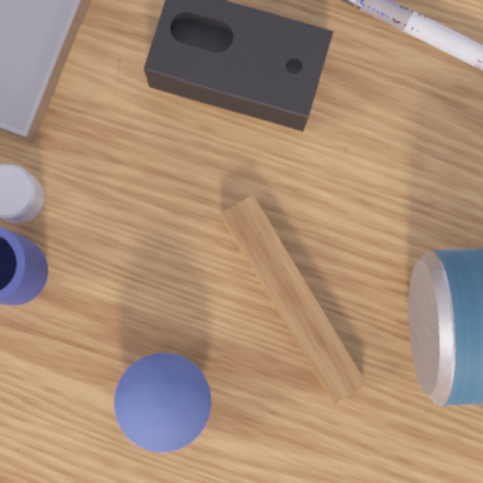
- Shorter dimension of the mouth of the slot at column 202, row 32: 15 mm
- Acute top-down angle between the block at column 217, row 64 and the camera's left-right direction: 17 degrees
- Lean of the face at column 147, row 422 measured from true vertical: 67 degrees
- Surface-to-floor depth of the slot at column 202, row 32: 10 mm
